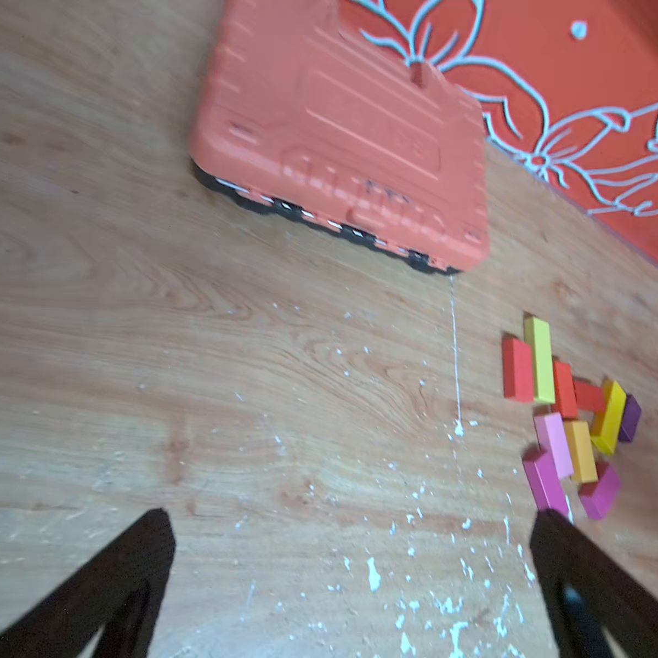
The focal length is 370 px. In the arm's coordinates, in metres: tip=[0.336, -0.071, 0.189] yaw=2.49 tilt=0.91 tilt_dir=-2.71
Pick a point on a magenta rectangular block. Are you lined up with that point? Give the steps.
Magenta rectangular block: at (546, 423)
Going straight down, the gripper lands at: (213, 476)
Gap right in the image ≈ 0.336 m
Gap up in the image ≈ 0.035 m
Image right, in the arm's axes = (cos(yaw), sin(yaw)) = (cos(2.49), sin(2.49)) = (-0.795, 0.606)
Image up, in the arm's axes = (-sin(yaw), cos(yaw)) = (-0.606, -0.795)
Move = gap right · image right + gap up · image up = 0.336 · (-0.795, 0.606) + 0.035 · (-0.606, -0.795) = (-0.288, 0.176) m
New position = tip + move = (0.336, -0.071) + (-0.288, 0.176) = (0.048, 0.105) m
Length of the move = √((-0.288)² + 0.176²) = 0.338 m
Lined up (within 0.02 m)? 0.338 ≥ 0.02, so no
